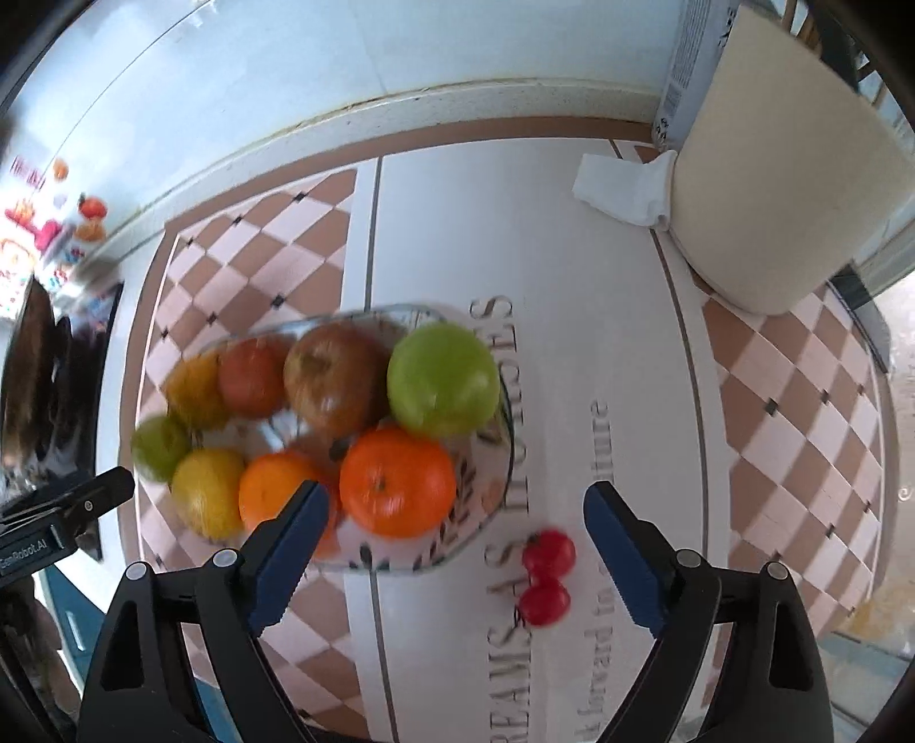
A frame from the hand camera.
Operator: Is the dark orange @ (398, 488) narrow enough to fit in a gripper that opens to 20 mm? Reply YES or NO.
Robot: NO
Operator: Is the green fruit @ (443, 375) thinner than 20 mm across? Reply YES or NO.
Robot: NO
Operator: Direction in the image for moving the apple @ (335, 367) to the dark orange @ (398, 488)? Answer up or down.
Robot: down
